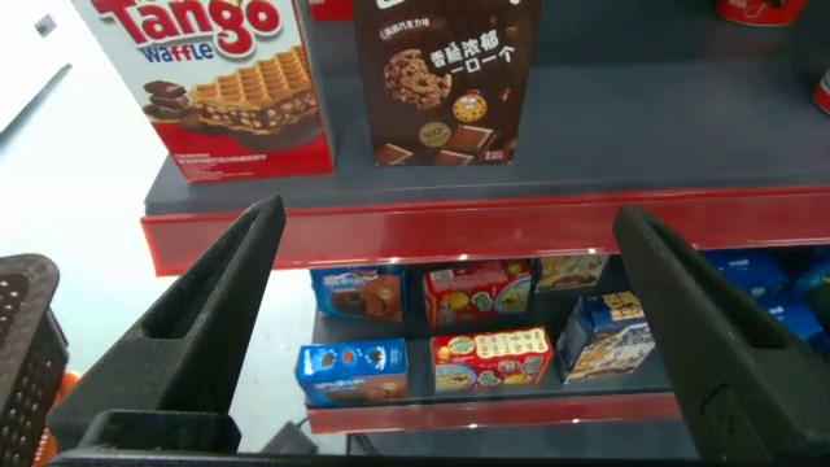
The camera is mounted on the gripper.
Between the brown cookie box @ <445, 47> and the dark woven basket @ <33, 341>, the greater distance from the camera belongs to the dark woven basket.
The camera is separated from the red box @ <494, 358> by 54.6 cm.
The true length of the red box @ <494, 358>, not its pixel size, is 15.5 cm.
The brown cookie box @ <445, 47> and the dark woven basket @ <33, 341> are 34.7 cm apart.
